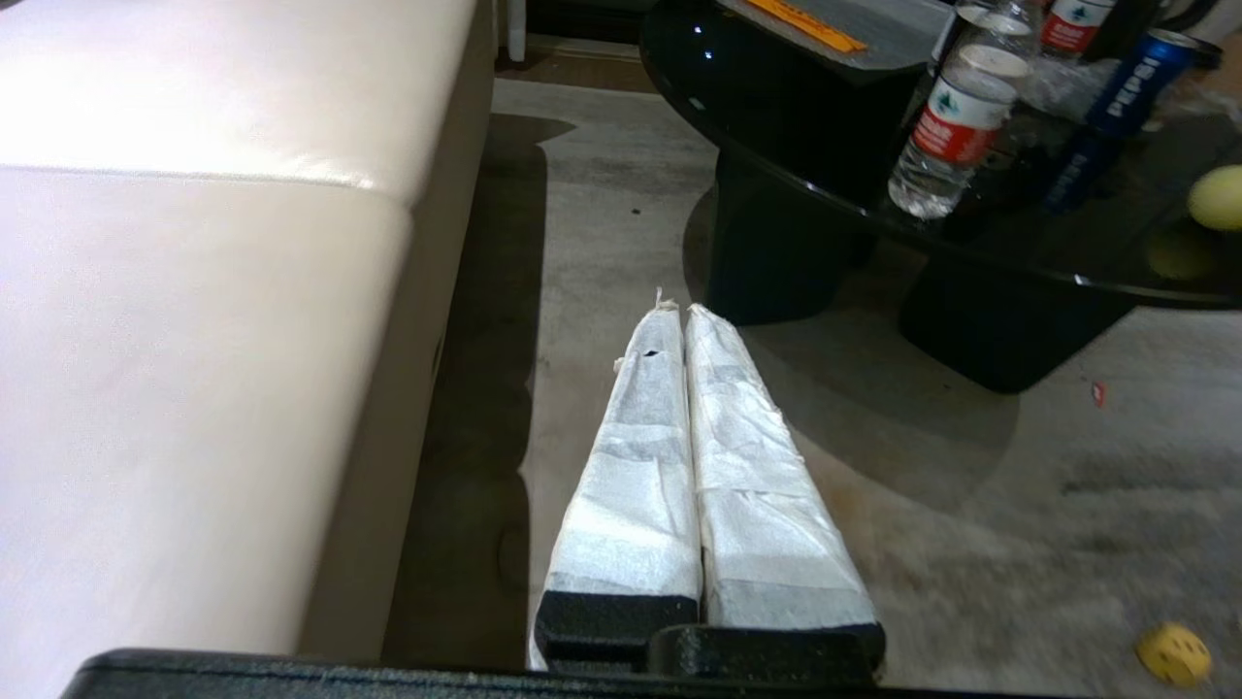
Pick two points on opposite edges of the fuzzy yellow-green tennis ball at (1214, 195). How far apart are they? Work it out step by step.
Actual size ≈ 6.2 cm
Opposite edges: (1214, 169), (1214, 229)
Apparent size = 229 - 169 = 60 px
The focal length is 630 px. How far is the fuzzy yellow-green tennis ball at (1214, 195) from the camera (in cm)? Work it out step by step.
Distance = focal length · actual size / apparent size = 630 · 6.2 / 60 = 65.1 cm
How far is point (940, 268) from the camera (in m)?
1.02
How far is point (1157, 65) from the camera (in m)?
0.73
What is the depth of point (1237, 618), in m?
0.83
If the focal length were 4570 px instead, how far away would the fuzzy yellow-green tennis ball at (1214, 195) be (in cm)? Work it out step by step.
Distance = focal length · actual size / apparent size = 4570 · 6.2 / 60 = 472.2 cm
